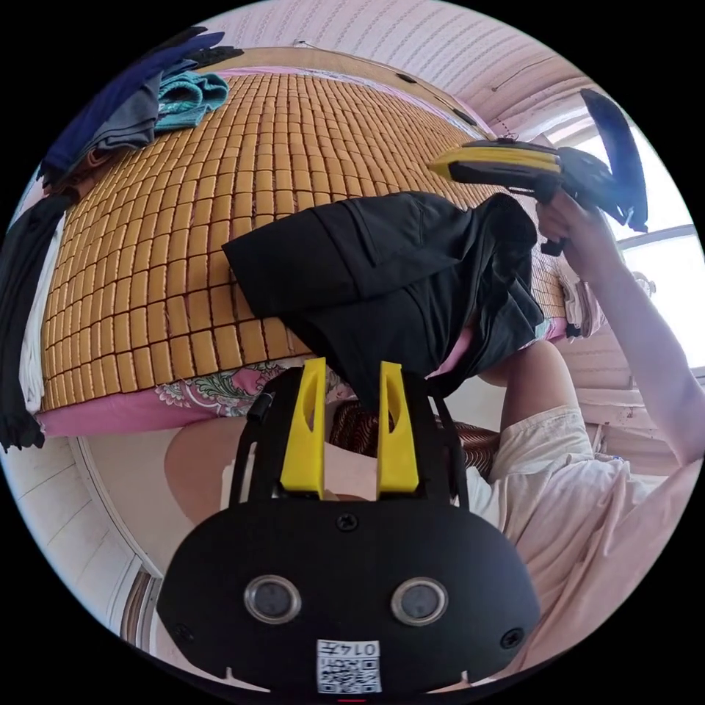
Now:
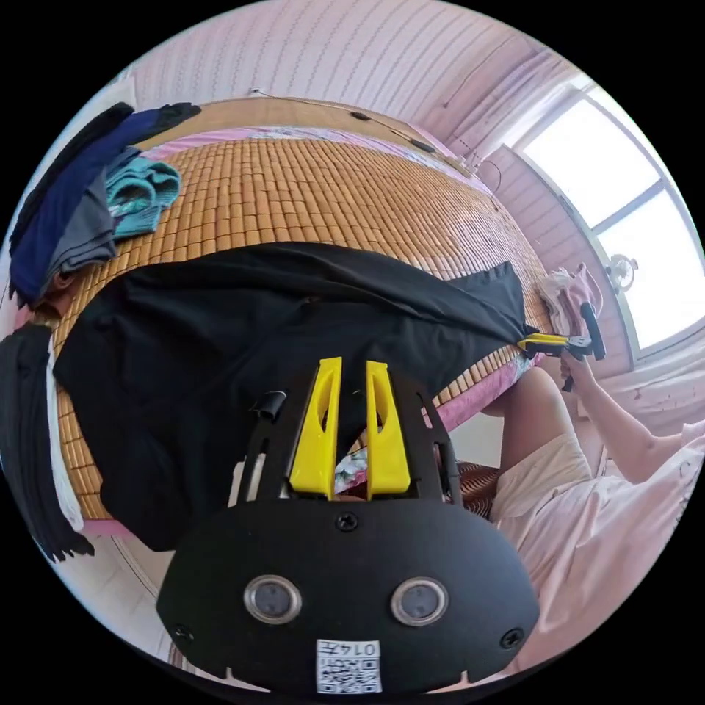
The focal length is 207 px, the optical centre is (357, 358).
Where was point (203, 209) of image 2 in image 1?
[248, 113]
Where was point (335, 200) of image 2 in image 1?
[377, 130]
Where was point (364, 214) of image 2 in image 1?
[404, 147]
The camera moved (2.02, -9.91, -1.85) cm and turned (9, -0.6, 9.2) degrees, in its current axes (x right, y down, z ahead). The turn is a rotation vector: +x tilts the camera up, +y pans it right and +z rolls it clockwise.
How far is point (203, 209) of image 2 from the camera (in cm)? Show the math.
Same point in image 1: (248, 113)
Lens distortion: too large to triangulate
Depth by eye ~ 25.0 cm
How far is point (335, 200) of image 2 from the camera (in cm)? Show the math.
Same point in image 1: (377, 130)
Lens distortion: too large to triangulate
Depth by eye ~ 35.6 cm
